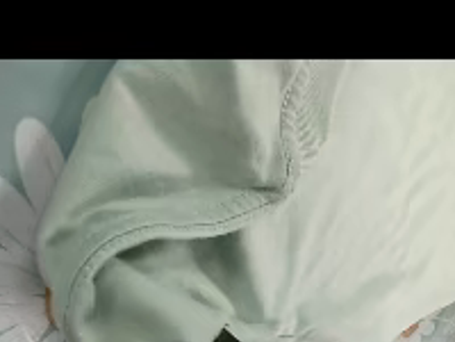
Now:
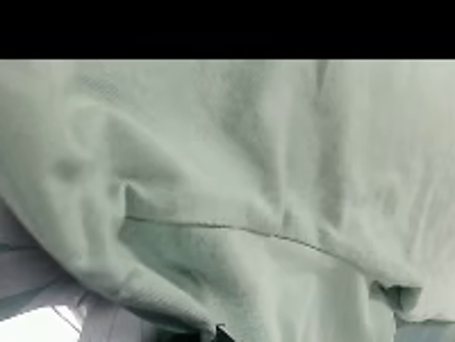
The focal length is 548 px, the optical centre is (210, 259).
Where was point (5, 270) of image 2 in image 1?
out of view
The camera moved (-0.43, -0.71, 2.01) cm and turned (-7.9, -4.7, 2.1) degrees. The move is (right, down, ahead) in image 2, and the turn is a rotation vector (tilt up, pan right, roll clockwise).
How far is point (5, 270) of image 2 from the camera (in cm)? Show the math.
Same point in image 1: out of view, so can't triangulate
Depth ≈ 13.8 cm
